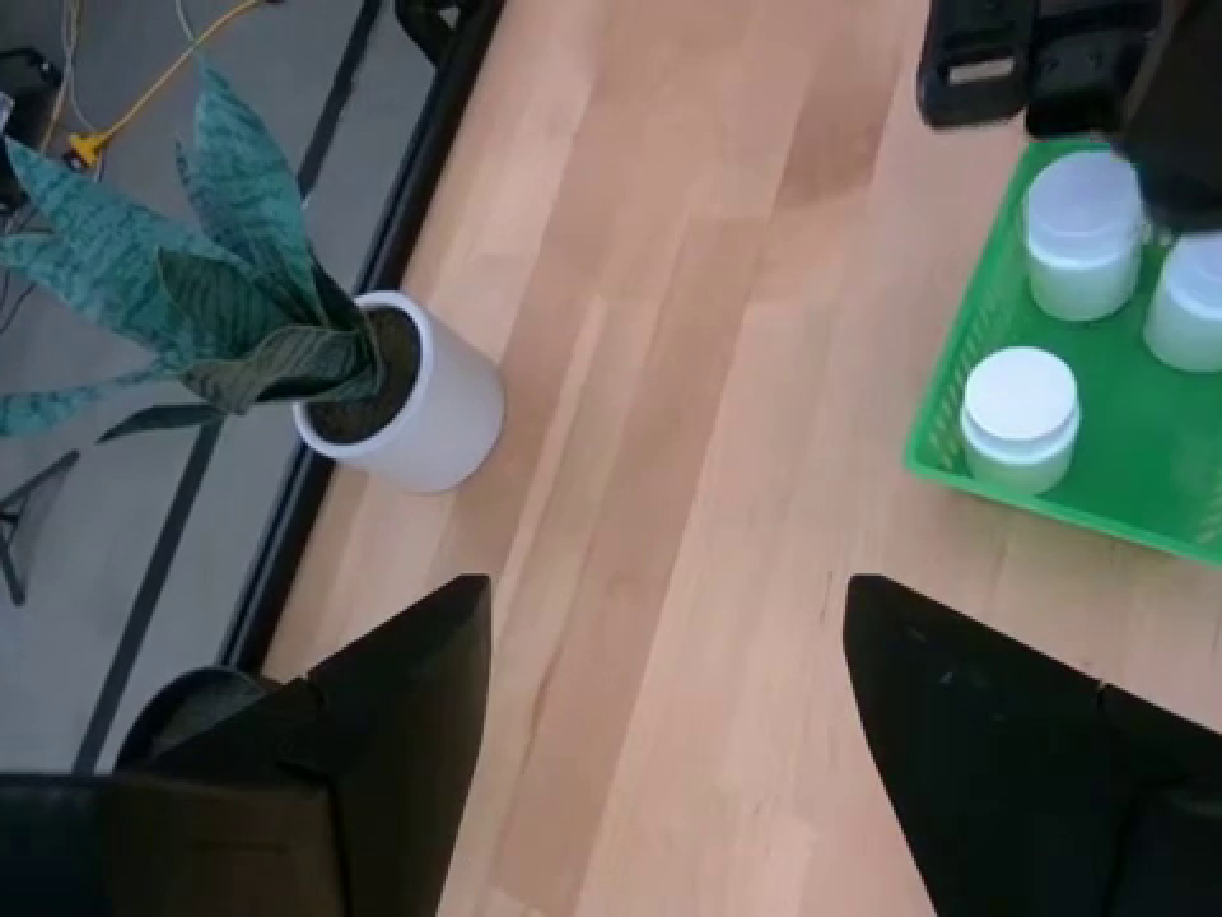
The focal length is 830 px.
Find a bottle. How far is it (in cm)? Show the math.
Pixel: (1022, 398)
Edges: (1019, 347), (1019, 490)
Size in the image = 490 − 347 = 143 px
Actual size ≈ 5.4 cm
Distance = focal length × actual size / size in the image = 830 × 5.4 / 143 = 31.3 cm
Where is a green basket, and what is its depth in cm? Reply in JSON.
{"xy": [1190, 436], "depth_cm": 32.5}
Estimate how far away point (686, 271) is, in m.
0.457
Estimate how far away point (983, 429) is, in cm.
29.5
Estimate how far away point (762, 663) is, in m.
0.374
